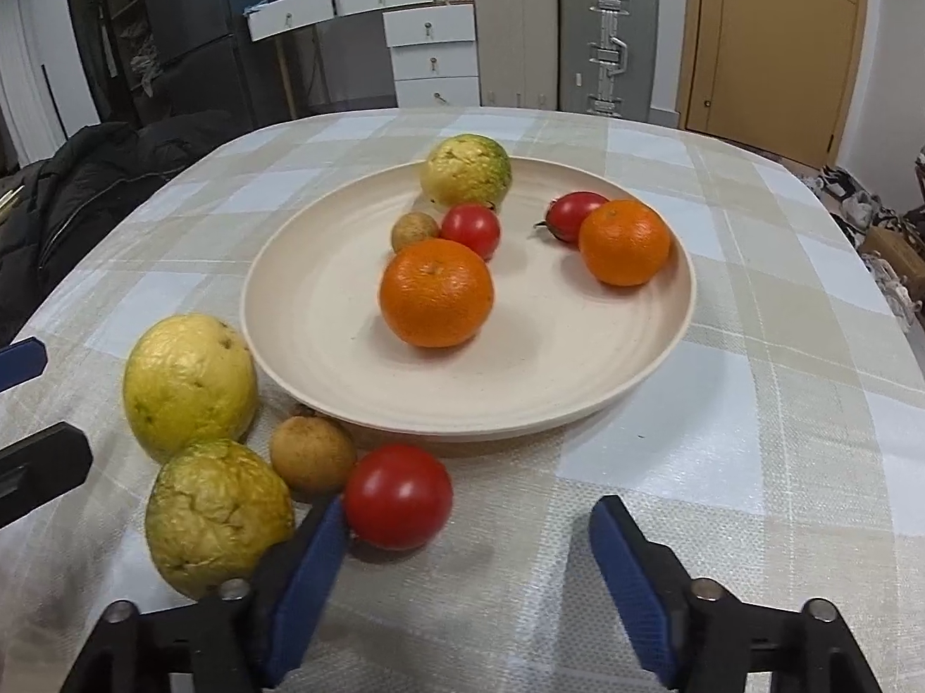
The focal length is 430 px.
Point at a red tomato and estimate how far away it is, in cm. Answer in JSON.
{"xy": [399, 492], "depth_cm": 10.8}
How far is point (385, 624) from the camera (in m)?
0.111
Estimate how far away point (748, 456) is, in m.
0.134
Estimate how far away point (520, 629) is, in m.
0.108
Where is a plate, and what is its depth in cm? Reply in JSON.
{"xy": [563, 343], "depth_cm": 16.8}
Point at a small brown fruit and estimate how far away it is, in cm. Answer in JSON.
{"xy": [411, 228], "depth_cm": 18.8}
